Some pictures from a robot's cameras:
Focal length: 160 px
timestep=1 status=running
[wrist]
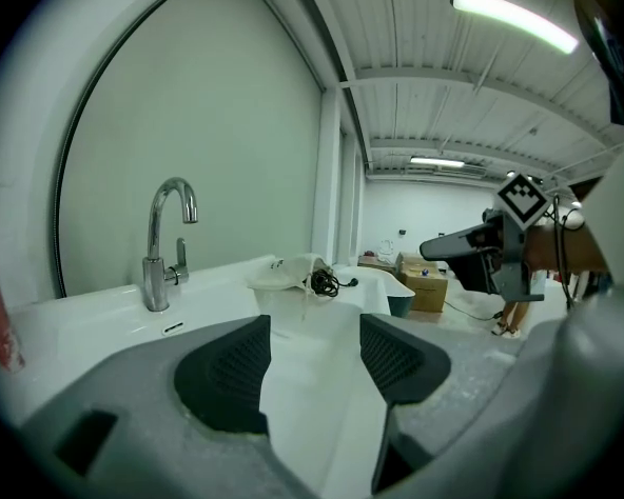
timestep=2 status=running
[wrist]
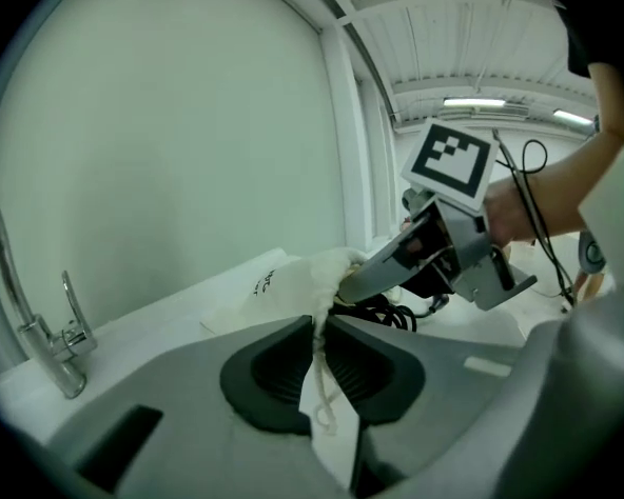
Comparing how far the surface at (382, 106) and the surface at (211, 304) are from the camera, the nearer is the surface at (211, 304).
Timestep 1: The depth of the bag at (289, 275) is 47 centimetres.
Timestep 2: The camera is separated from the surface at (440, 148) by 9 centimetres.
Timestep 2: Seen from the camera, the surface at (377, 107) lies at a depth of 149 centimetres.
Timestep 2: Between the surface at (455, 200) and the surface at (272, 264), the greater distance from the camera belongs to the surface at (272, 264).
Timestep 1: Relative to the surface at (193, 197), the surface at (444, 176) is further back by 284 centimetres.
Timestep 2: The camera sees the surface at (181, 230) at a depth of 35 centimetres.
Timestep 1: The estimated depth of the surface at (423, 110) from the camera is 159 centimetres.
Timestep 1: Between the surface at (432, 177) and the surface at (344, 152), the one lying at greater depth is the surface at (432, 177).
